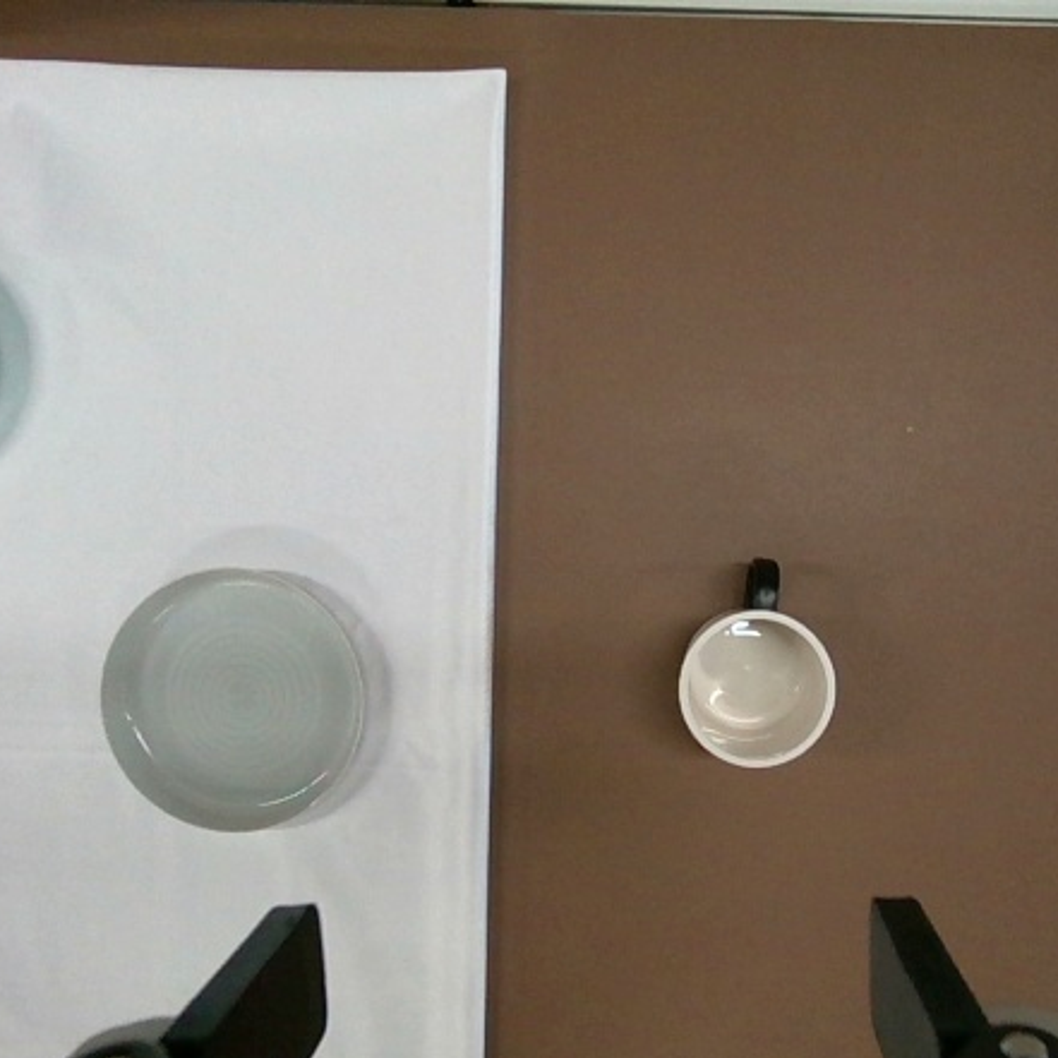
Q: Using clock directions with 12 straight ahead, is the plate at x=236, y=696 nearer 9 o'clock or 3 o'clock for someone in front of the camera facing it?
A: 3 o'clock.
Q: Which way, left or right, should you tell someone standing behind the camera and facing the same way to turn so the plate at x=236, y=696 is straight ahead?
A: Left.
